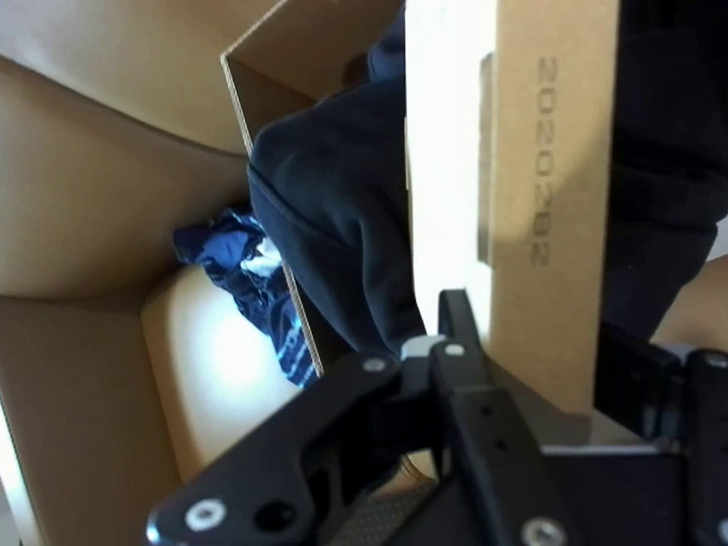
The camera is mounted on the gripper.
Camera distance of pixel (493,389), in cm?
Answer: 10.3
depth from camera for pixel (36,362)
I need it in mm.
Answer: 919
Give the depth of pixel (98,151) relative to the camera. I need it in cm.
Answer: 67.7
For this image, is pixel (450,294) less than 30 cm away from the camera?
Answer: yes
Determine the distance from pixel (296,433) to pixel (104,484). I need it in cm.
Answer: 97.3
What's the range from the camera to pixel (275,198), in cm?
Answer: 36.0
